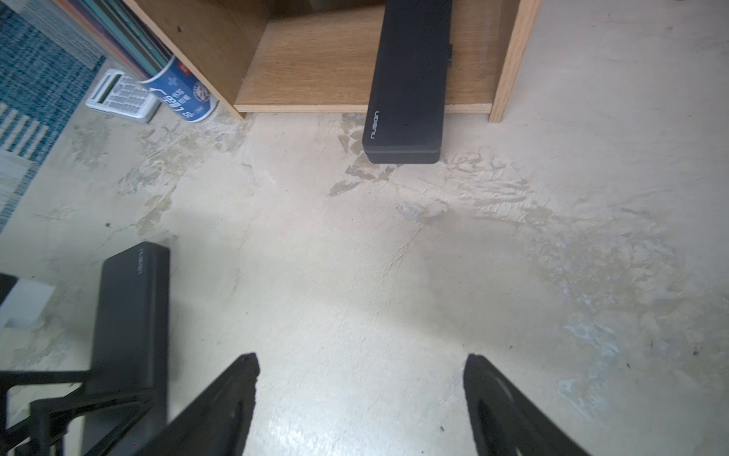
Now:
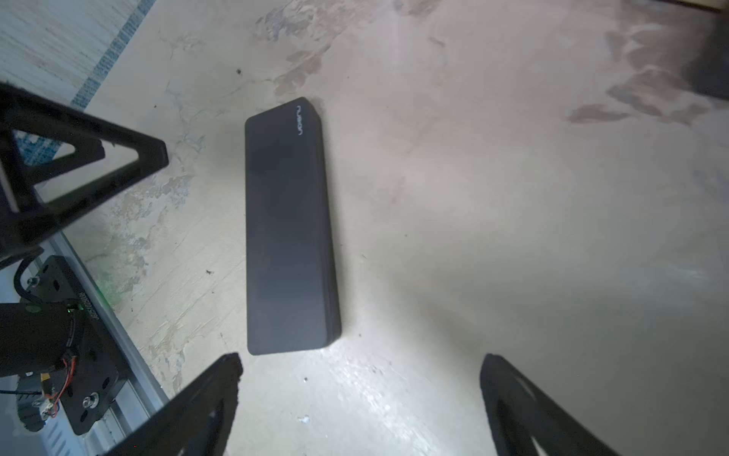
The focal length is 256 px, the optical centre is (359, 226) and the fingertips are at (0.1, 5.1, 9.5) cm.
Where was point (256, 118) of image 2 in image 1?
[109, 262]
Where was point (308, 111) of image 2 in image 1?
[151, 250]
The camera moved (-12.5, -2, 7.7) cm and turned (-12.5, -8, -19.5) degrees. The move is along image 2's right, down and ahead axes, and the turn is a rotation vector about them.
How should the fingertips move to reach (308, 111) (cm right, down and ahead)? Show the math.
Match in image 1: (151, 250)
Lens distortion: small
Without the rotation = (151, 250) rotated by (12.5, 8, 19.5) degrees = (212, 134)
Shift in x = 212 - 308 = -96 px
Pixels from centre = 212 - 359 = -147 px
Depth = (focal length * move right - pixels from centre * move ahead) / shift = (256 * (-12.5) - (-147) * 7.7) / (-96) = (-3200 - (-1131.9)) / (-96) = -2068.1 / (-96) = 21.5 cm
Right of the camera ≈ -4.3 cm
Down from the camera ≈ -9.0 cm
From the fingertips = (right, down, depth) - fingertips = (-4.3, -9.0, 21.5) - (0.1, 5.1, 9.5) = (-4.4, -14.1, 12.0) cm
Between the fingers? no
